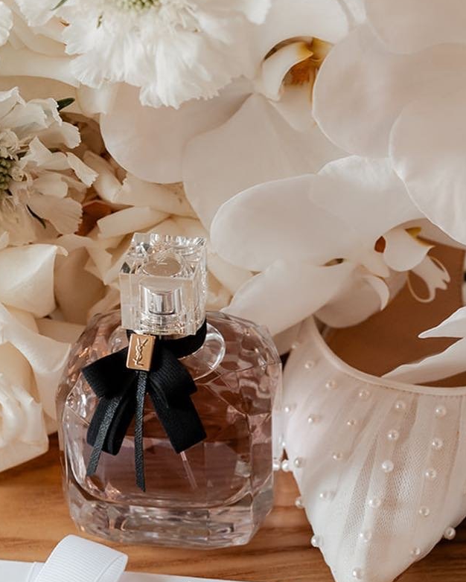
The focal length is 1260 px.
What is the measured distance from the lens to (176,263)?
0.57 metres

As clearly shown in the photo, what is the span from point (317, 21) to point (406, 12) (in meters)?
0.06

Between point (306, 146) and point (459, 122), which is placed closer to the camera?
point (459, 122)

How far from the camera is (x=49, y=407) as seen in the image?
26.7 inches

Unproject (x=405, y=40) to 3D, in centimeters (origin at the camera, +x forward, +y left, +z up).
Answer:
(50, -7, 10)

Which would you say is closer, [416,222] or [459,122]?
[459,122]

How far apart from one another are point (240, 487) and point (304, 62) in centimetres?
21

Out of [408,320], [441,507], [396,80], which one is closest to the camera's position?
[396,80]

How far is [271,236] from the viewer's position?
0.58 metres

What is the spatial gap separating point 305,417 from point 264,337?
0.04 m

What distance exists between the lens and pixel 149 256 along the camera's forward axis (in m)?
0.58

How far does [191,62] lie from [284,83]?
0.14 m

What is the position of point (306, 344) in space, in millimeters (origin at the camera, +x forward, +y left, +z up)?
(652, -38, -27)

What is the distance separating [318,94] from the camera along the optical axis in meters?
0.50

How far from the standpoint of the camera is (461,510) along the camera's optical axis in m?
0.62

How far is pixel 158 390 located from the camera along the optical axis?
58 centimetres

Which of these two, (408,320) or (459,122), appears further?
(408,320)

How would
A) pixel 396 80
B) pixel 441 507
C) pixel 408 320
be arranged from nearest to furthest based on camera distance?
pixel 396 80
pixel 441 507
pixel 408 320

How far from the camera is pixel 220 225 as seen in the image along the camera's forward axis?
57cm

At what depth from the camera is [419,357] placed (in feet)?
2.33

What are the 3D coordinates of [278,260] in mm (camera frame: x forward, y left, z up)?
(593, -21, 15)

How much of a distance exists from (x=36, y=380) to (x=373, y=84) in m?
0.26

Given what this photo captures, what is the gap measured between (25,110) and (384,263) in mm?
186
